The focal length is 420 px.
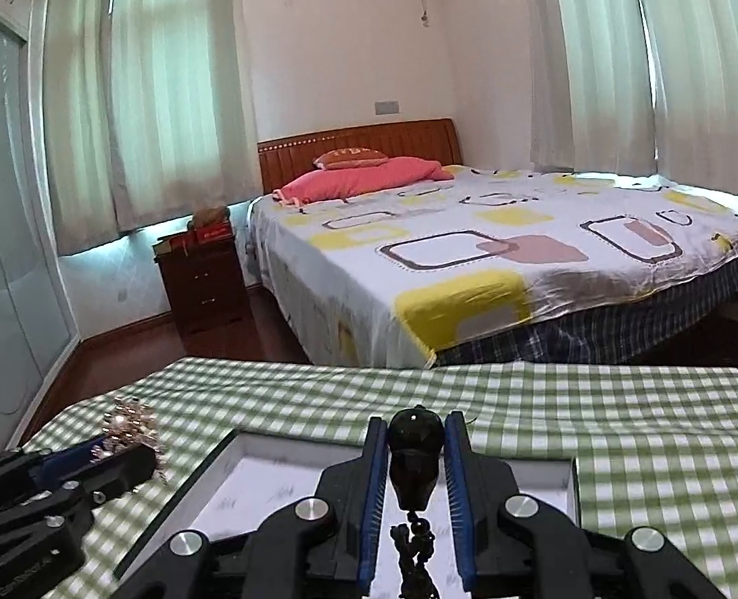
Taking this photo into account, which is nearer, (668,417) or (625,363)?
(668,417)

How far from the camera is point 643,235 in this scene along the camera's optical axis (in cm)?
85.0

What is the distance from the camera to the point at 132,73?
184.5 centimetres

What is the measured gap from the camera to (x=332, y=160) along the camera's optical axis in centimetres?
222.1

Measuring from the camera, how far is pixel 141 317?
7.767 feet

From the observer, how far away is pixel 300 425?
0.447 m

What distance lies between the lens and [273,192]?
225.1 cm

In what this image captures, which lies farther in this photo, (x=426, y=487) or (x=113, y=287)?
(x=113, y=287)

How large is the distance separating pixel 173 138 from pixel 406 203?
5.155 ft

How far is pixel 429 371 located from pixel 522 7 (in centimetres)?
229.4

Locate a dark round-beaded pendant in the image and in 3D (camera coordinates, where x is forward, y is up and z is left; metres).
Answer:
[417, 452], at (0.105, -0.041, -0.012)

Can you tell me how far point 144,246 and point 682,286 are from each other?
260.5cm

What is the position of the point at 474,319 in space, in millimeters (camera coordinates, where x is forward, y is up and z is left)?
(587, -28, -152)

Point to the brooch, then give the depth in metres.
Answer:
[132,429], 0.179 metres

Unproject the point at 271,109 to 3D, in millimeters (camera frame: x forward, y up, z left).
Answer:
(2368, 1198, 634)

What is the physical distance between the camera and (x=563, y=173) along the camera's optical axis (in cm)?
187.3

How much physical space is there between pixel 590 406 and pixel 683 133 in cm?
141.6

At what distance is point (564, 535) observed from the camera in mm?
57

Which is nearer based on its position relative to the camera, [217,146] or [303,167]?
[217,146]
